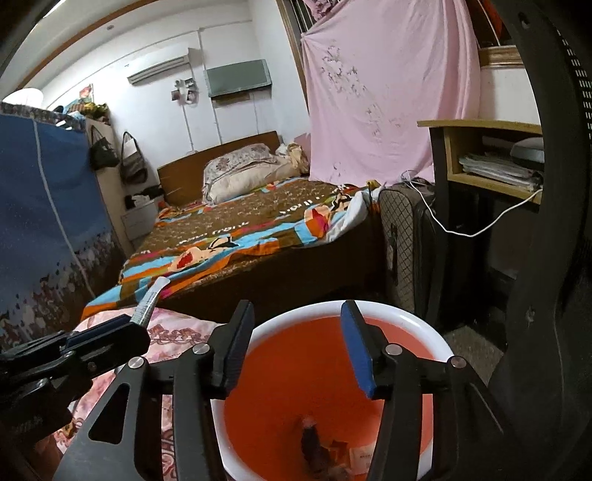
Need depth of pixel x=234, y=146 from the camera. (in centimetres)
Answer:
229.4cm
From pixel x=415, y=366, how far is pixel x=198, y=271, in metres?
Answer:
0.693m
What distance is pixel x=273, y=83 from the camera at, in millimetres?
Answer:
2099mm
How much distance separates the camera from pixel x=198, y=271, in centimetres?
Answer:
66.7cm
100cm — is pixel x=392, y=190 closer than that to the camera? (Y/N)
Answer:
Y
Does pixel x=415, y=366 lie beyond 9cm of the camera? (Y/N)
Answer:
N
